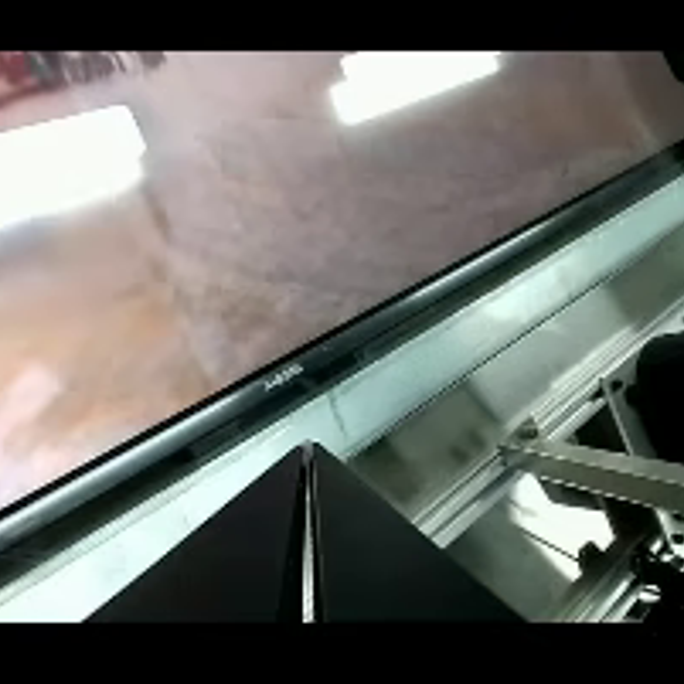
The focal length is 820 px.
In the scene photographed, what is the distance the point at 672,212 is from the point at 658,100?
10.9cm

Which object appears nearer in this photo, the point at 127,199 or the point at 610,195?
the point at 127,199

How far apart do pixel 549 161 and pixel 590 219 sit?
60 mm

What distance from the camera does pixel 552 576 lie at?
1.812 ft

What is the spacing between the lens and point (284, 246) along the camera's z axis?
483 mm

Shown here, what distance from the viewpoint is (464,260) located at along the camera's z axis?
59.1 centimetres

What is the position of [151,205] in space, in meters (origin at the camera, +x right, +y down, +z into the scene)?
(-0.100, -0.072, 0.427)

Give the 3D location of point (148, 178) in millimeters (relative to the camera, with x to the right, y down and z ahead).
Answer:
(-102, -86, 428)

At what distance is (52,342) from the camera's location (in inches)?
15.20

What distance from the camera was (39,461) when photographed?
0.374m

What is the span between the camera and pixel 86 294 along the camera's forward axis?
0.399 meters

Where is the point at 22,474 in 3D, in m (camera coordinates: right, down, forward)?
(-0.147, 0.061, 0.369)

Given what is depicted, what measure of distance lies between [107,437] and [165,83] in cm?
19.4

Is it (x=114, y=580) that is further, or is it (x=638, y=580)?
(x=638, y=580)

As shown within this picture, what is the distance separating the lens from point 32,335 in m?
0.380

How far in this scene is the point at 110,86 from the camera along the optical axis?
0.421 metres

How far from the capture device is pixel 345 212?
1.701 feet

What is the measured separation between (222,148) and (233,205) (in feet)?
0.109

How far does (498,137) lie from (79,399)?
38.5 centimetres

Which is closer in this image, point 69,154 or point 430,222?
point 69,154

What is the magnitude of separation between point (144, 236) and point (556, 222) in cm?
36.0
